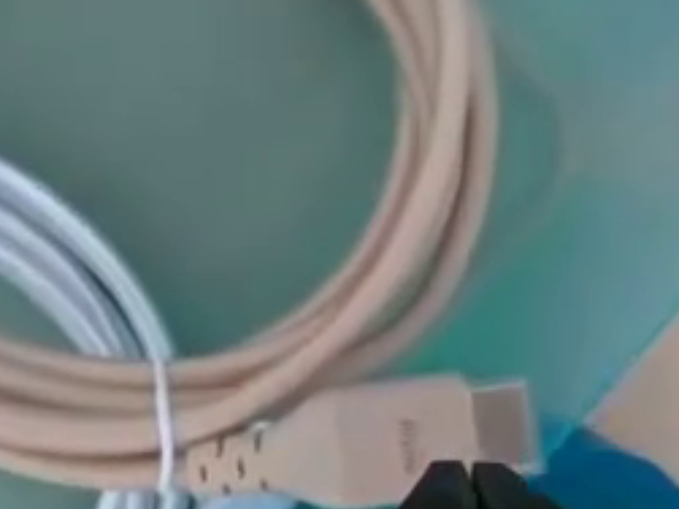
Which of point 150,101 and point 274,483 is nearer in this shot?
point 274,483

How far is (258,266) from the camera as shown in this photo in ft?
0.63

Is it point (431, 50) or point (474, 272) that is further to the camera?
point (474, 272)

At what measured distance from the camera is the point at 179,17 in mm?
184

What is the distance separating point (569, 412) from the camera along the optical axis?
21.2 cm

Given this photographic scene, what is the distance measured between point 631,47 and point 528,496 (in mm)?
142

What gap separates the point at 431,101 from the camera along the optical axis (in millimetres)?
162

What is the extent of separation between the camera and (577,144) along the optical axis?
0.20 metres

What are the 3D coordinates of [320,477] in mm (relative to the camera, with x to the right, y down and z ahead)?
(-3, 38, 147)

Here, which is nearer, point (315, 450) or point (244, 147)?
point (315, 450)

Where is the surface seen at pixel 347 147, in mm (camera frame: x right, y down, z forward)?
(2, -23, 194)

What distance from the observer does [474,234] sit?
0.550 feet

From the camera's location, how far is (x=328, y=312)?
0.527 feet

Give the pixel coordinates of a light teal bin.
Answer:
[647,87]

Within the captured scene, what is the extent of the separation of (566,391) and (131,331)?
0.347 feet

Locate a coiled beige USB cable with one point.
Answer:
[96,166]

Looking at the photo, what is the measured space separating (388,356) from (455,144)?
0.04 meters

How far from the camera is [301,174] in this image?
0.19 m

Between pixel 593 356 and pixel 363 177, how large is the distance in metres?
0.07
